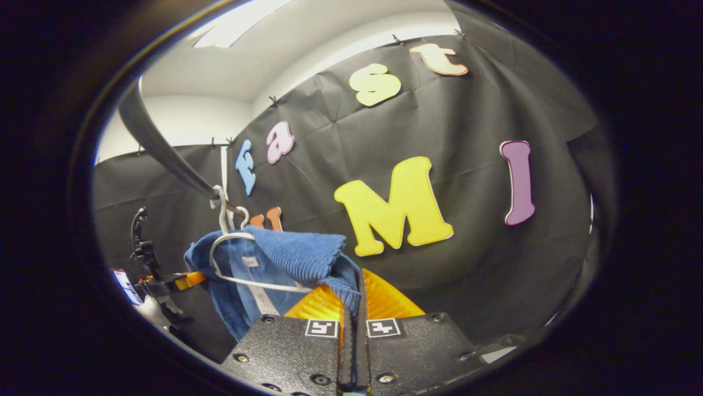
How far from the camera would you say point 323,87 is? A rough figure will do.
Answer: approximately 69 cm
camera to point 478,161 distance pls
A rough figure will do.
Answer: approximately 41 cm
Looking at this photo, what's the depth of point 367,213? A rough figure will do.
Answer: approximately 58 cm
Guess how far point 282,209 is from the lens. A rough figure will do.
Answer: approximately 80 cm
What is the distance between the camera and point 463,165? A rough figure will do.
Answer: approximately 44 cm
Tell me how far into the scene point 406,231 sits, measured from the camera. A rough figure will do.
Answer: approximately 53 cm
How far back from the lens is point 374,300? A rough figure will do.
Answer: approximately 9 cm
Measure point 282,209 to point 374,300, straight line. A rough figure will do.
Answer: approximately 79 cm
